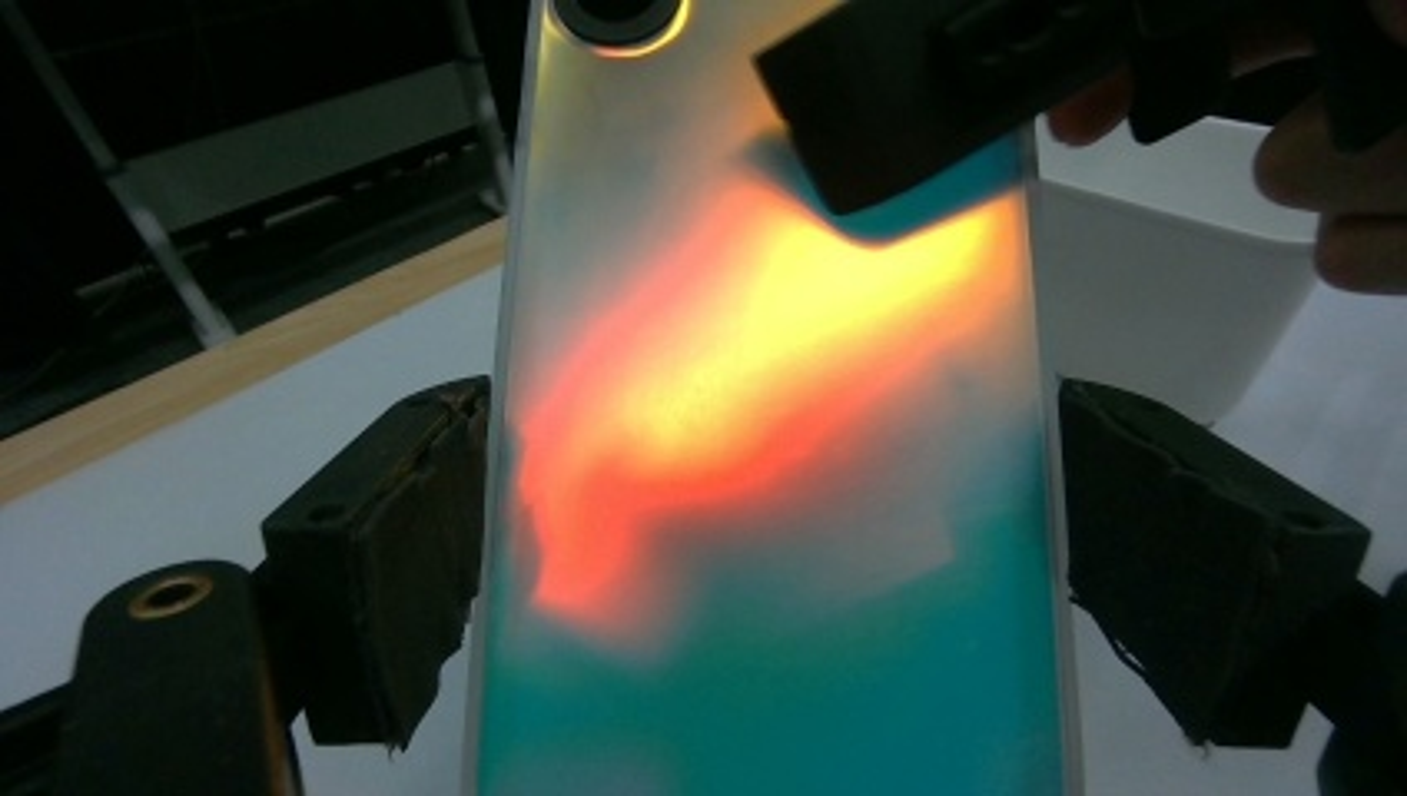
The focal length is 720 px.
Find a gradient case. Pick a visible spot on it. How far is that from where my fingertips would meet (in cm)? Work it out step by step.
Where the fingertips would meet: pixel (765, 447), depth ≈ 11.4 cm
Gradient case: pixel (764, 621), depth ≈ 8.1 cm
Ahead = object depth - fingertip depth = 8.1 - 11.4 = -3.3 cm
Right of the fingertips ≈ -0.3 cm
Down from the fingertips ≈ 1.8 cm
Straight-line distance = sqrt(ahead^2 + right^2 + down^2) = sqrt((-3.3)^2 + (-0.3)^2 + 1.8^2) = 3.8 cm
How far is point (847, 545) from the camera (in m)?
0.08
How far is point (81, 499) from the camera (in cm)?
32.8
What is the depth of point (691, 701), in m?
0.08
